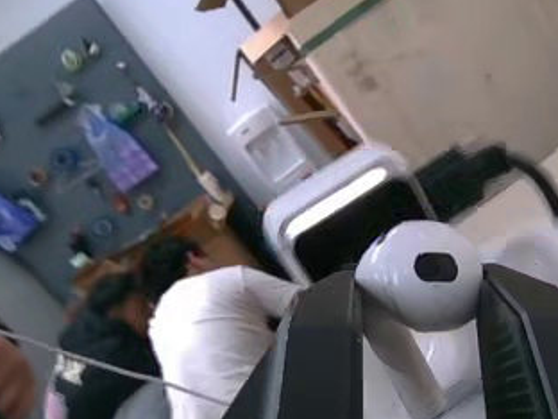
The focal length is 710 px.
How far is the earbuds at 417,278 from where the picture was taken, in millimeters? approx. 98 millimeters
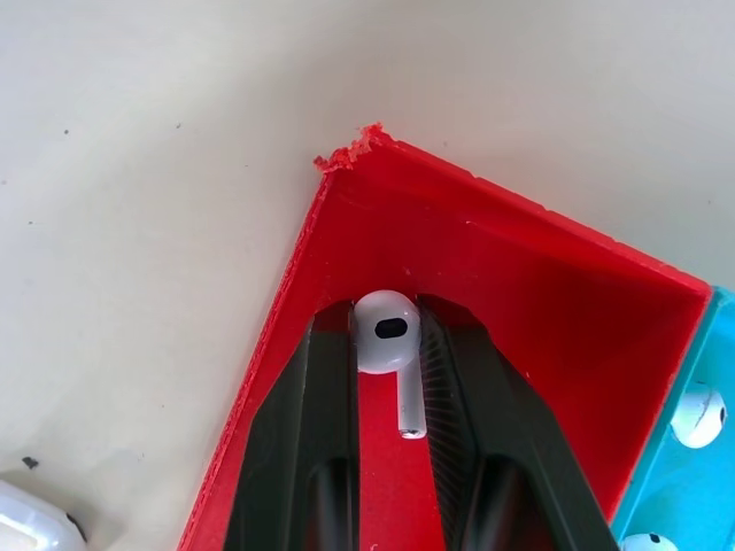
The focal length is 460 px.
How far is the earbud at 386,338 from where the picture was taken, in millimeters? approx. 94 millimeters
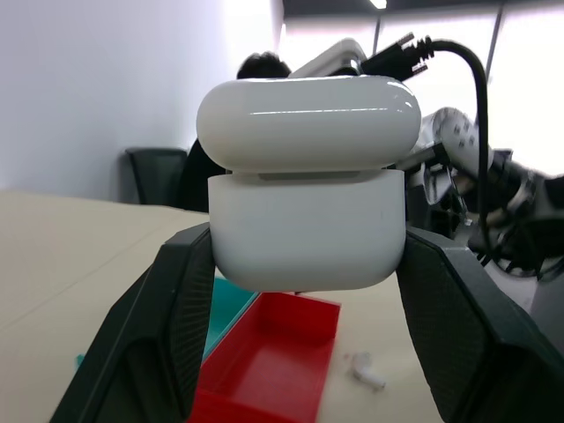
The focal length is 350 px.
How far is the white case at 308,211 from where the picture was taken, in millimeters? approx. 85 millimeters
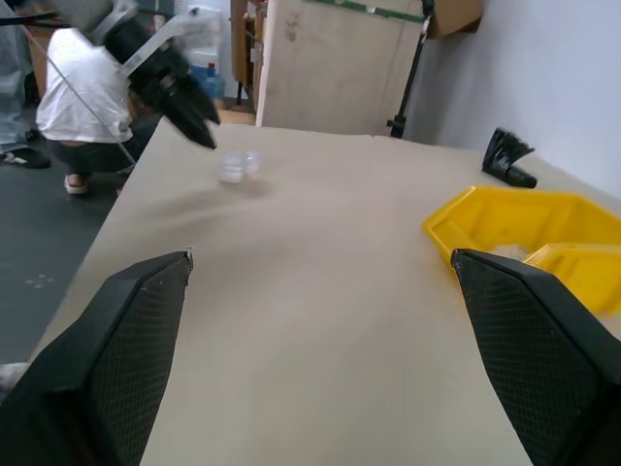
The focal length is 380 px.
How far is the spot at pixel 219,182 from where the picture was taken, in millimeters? approx. 497 millimeters
